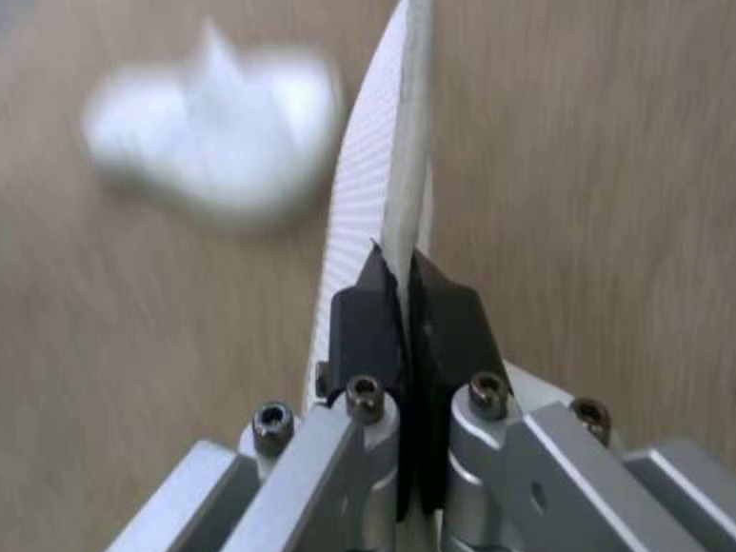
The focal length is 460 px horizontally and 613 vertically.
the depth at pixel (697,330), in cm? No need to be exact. Pixel (697,330) appears at a camera distance of 16 cm.
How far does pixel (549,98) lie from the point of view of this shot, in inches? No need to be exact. Pixel (549,98) has a depth from the camera of 9 in.
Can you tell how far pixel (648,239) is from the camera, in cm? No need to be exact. Pixel (648,239) sits 18 cm from the camera.
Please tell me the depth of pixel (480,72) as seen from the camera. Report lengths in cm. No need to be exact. The estimated depth of pixel (480,72) from the camera is 24 cm.
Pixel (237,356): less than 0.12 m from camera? nope
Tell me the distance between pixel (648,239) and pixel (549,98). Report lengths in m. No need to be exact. In the real scene, pixel (648,239) and pixel (549,98) are separated by 0.07 m, point to point.
